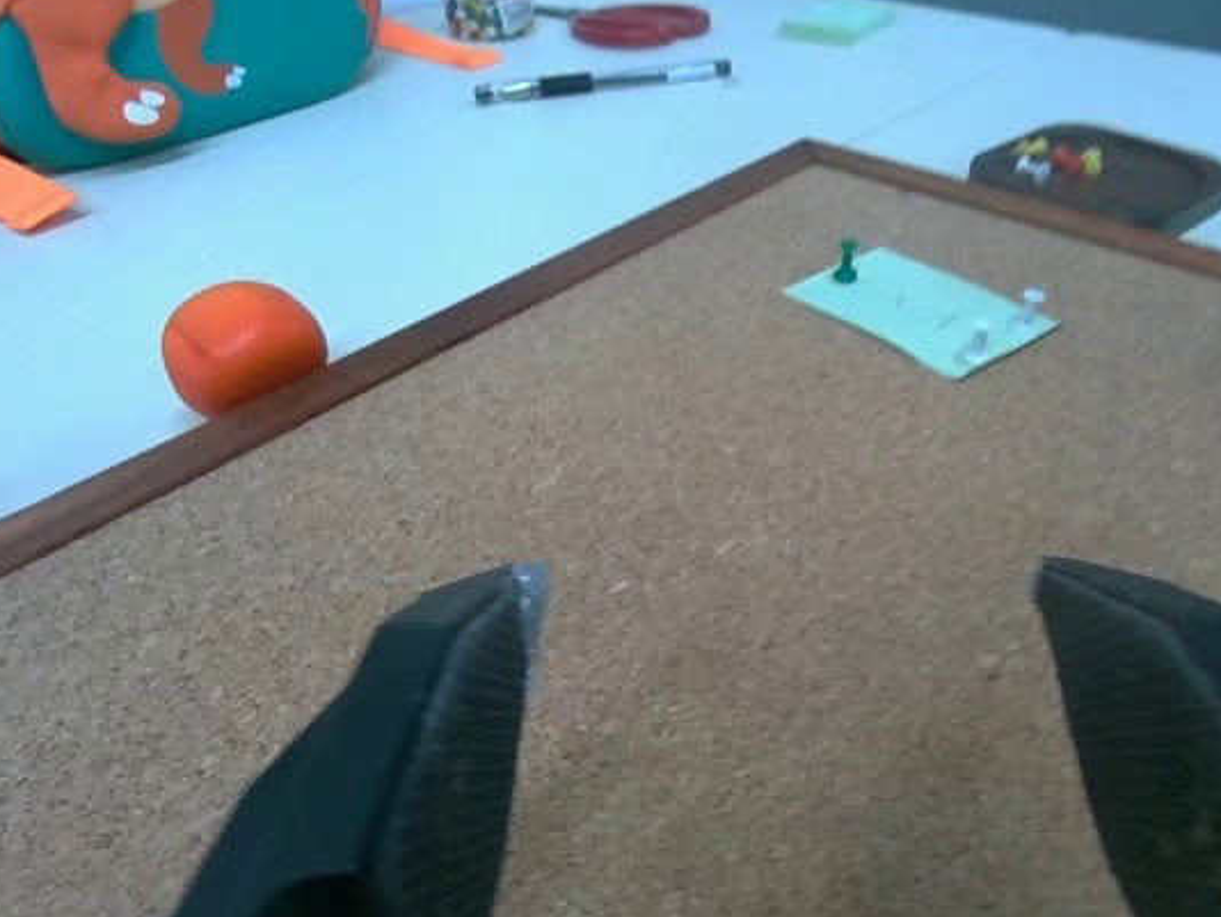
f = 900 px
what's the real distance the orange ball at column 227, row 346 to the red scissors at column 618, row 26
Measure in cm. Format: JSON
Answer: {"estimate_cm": 44.4}
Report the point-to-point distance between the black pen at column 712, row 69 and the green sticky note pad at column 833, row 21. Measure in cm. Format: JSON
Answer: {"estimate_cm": 13.2}
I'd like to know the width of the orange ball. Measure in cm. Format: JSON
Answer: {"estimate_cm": 4.0}
